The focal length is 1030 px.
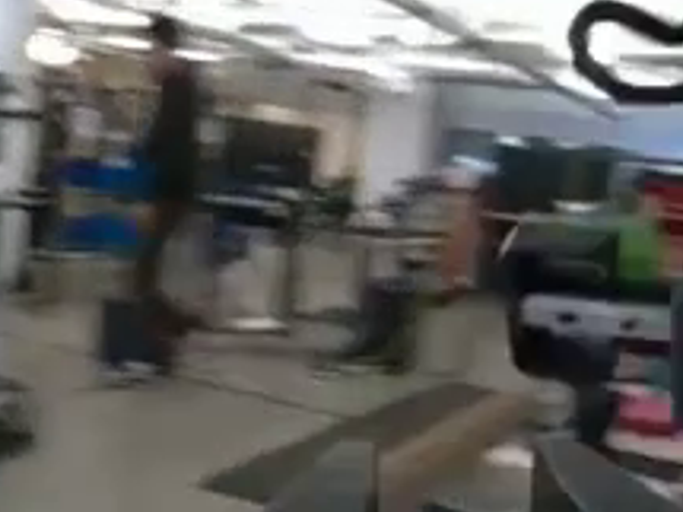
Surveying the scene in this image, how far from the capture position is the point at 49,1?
18.457 ft

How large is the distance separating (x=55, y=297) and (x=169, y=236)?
761 millimetres

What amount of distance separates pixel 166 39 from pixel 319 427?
7.659 ft

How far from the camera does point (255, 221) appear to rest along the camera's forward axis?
18.965 feet

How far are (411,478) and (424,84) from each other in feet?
8.000

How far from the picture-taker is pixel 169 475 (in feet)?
13.346

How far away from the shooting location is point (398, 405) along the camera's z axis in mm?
5354

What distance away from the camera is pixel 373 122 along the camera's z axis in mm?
5860

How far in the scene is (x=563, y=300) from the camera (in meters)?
0.332

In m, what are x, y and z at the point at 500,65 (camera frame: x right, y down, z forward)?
(0.862, -1.025, 5.603)

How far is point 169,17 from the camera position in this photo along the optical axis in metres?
5.803

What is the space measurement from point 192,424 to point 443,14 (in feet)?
8.587

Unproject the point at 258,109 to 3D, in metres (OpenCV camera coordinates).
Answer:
(-0.451, -0.800, 5.751)

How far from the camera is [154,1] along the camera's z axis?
19.035 feet

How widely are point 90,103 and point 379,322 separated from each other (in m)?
1.940

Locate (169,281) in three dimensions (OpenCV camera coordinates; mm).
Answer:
(-914, 141, 5553)

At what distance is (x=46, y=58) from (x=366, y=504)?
572.4cm

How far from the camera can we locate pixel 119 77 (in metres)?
5.506
